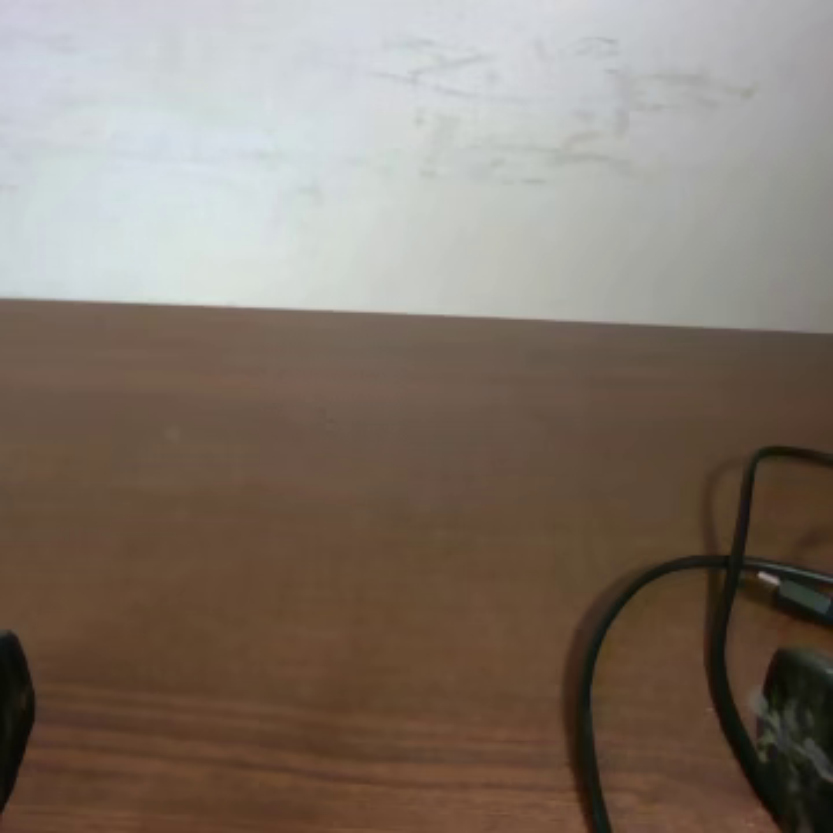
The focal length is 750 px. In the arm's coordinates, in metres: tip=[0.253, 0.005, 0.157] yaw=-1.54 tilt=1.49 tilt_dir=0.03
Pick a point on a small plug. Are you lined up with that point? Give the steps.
Small plug: pixel (801, 600)
Going straight down, the gripper lands: below the picture
Gap right in the picture ≈ 0.185 m
Gap up in the picture ≈ 0.189 m
Picture right, in the arm's axes = (cos(yaw), sin(yaw)) = (cos(-1.54), sin(-1.54)) = (0.031, -1.000)
Picture up, in the arm's axes = (-sin(yaw), cos(yaw)) = (1.000, 0.031)
Move = gap right × picture right + gap up × picture up = 0.185 × (0.031, -1.000) + 0.189 × (1.000, 0.031) = (0.195, -0.179) m
Target = tip + move = (0.253, 0.005) + (0.195, -0.179) = (0.448, -0.174) m
Length of the move = √(0.195² + (-0.179)²) = 0.265 m
Lined up (within 0.02 m)? 0.265 ≥ 0.02, so no
